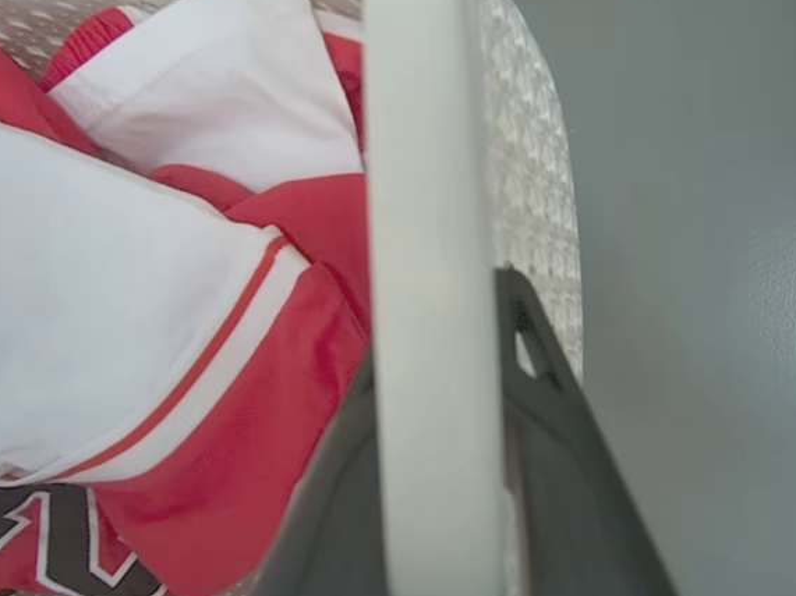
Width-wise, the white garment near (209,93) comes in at 5.1 centimetres.
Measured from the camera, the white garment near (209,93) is 20.2 centimetres away.
